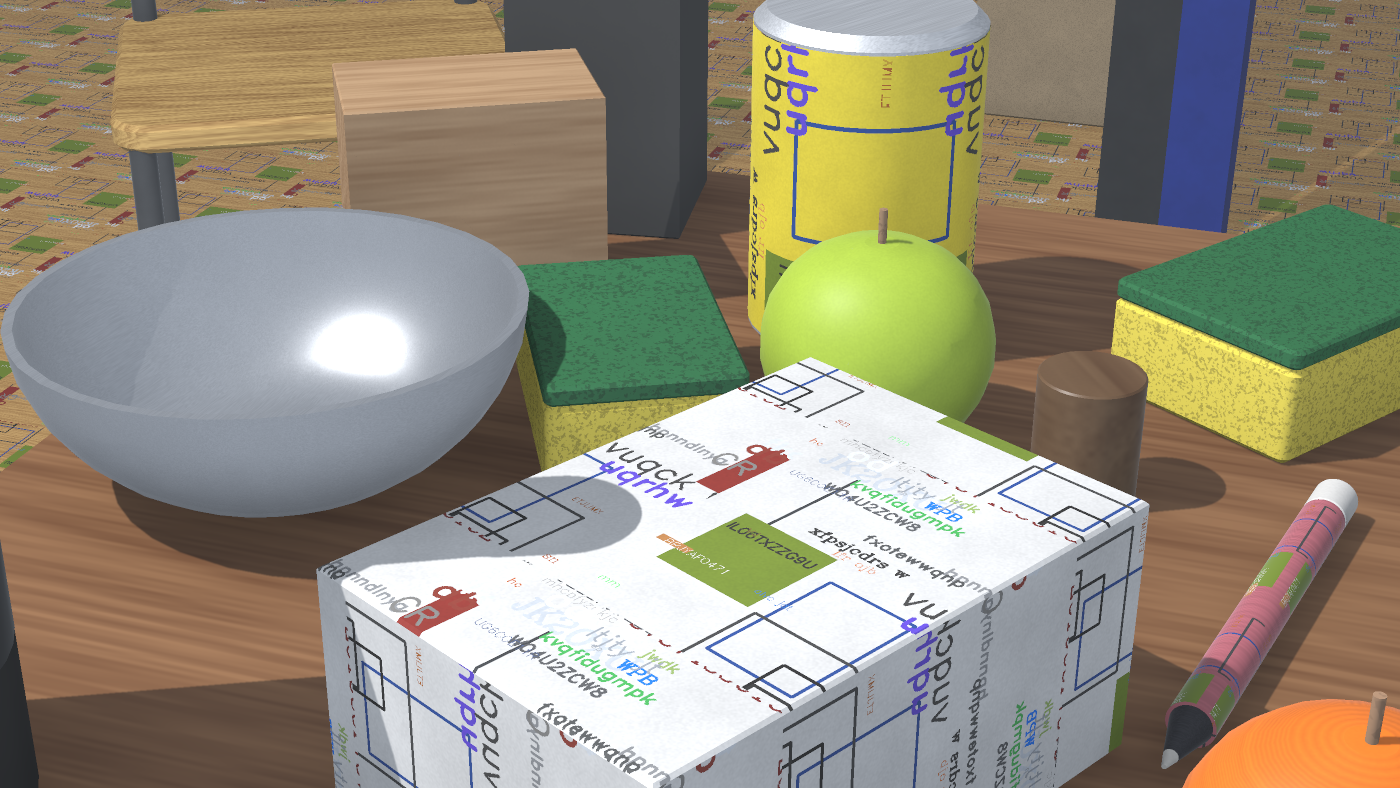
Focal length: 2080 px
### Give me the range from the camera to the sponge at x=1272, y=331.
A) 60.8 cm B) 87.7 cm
A

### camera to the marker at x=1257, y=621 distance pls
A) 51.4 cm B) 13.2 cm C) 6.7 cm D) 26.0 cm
A

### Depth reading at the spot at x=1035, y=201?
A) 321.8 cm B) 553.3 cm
A

